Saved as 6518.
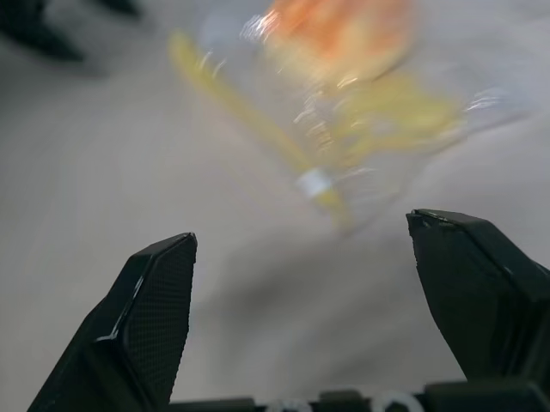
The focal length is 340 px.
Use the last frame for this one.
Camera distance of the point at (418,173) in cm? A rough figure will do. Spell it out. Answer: Seventeen centimetres.
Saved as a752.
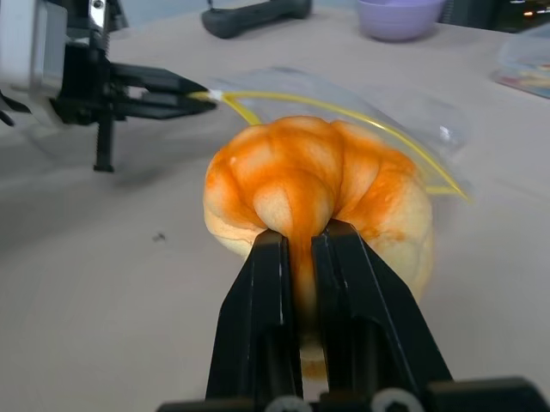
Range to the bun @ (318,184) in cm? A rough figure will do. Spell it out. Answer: Nine centimetres.
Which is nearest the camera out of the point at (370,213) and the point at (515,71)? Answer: The point at (370,213).
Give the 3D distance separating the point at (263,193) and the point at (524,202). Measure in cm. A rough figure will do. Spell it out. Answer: Twenty-three centimetres.
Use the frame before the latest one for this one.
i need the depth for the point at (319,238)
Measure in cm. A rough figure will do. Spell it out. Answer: Fifteen centimetres.
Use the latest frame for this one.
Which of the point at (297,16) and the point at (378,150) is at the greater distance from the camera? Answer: The point at (297,16).
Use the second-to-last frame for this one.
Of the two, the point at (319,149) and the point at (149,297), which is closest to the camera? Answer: The point at (149,297).
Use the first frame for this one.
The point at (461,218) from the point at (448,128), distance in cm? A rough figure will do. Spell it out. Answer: Thirteen centimetres.
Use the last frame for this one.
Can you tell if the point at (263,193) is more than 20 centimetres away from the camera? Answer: No.
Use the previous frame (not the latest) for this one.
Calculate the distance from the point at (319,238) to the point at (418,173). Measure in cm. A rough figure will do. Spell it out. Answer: Six centimetres.
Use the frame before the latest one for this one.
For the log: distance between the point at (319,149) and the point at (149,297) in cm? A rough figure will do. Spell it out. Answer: Thirteen centimetres.
